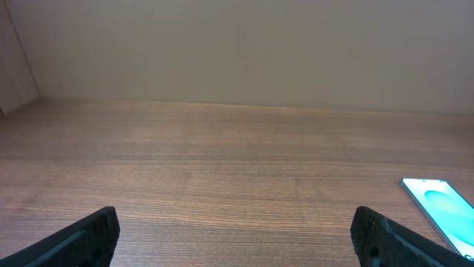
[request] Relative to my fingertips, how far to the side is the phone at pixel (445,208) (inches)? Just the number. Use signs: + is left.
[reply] -11.1
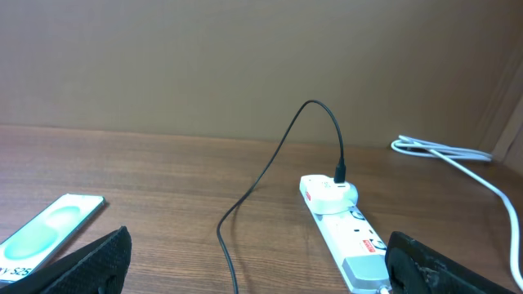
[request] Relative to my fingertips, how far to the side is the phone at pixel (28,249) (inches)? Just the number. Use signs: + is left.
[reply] +10.3
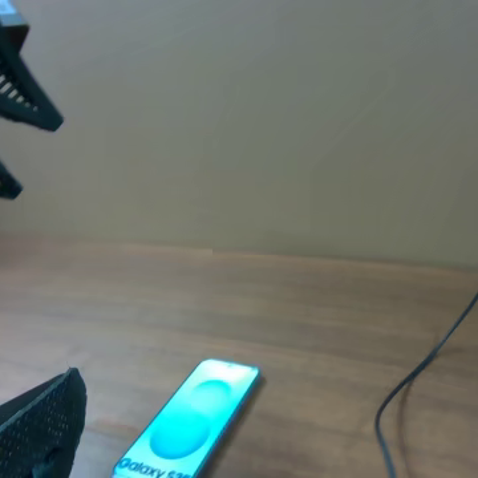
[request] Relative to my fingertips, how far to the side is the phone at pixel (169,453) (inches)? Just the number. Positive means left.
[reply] +4.0
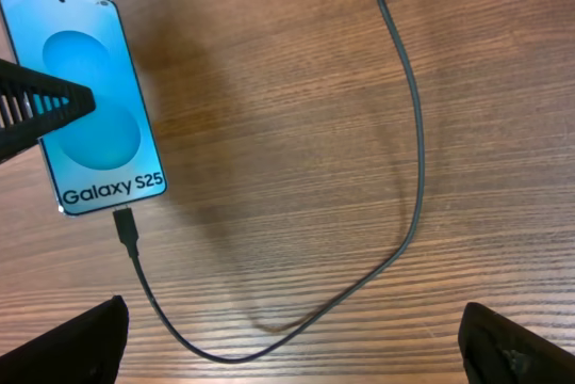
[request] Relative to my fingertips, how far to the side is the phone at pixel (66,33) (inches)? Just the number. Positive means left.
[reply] +5.7
